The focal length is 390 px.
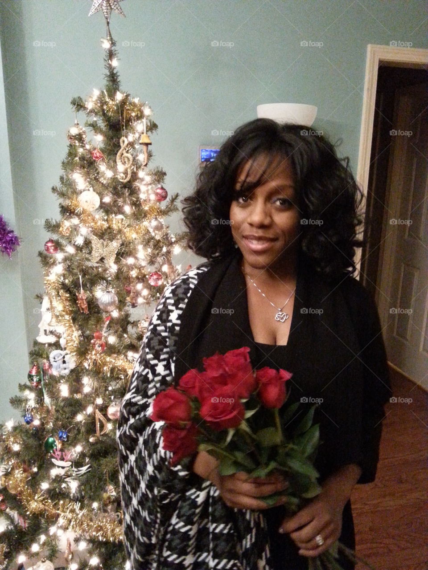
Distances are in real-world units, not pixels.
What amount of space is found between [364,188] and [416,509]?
1868mm

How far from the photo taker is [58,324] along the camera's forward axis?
62.5 inches

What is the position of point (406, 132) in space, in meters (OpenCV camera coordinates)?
(1.52, -1.21, 3.05)

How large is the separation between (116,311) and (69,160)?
0.62 metres

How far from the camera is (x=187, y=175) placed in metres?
2.29

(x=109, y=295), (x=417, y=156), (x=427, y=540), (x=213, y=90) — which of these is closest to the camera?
(x=109, y=295)

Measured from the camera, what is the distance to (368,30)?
228cm

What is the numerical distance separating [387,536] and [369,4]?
9.41ft

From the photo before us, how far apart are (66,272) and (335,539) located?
125 cm

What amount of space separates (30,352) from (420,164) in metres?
2.98

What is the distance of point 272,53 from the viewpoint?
7.30ft

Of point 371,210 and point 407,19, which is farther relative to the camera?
point 371,210

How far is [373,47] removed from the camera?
7.49 ft

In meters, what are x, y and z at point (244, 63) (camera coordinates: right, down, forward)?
(0.18, -1.27, 2.21)

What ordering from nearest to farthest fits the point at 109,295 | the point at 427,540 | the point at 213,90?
the point at 109,295
the point at 427,540
the point at 213,90

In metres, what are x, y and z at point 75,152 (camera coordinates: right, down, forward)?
(-0.54, -0.51, 1.50)

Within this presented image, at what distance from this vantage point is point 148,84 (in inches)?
83.7

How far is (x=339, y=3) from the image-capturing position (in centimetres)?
223

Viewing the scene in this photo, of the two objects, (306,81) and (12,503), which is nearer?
(12,503)

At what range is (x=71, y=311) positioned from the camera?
5.09 ft

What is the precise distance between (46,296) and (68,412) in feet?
1.58

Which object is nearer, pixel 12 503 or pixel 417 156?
pixel 12 503

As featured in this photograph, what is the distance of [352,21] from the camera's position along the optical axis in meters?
2.26
